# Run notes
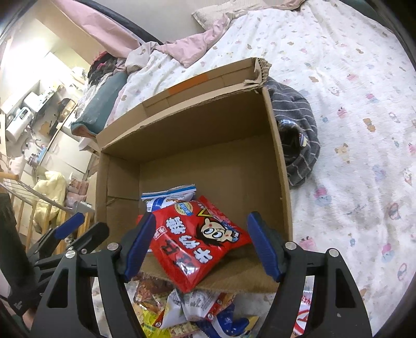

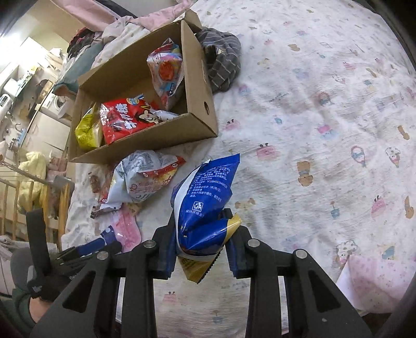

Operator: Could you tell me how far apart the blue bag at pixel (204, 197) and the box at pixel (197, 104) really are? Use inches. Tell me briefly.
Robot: Approximately 4.4 in.
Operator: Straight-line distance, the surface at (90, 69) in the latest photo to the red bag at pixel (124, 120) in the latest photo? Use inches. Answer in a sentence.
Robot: It comes to 24.7 in.
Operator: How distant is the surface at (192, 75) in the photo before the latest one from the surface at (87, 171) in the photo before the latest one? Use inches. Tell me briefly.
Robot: 97.8 in
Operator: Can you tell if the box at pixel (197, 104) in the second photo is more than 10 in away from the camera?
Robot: no
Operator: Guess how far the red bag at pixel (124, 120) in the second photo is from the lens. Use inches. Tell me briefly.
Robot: Around 8.1 in.
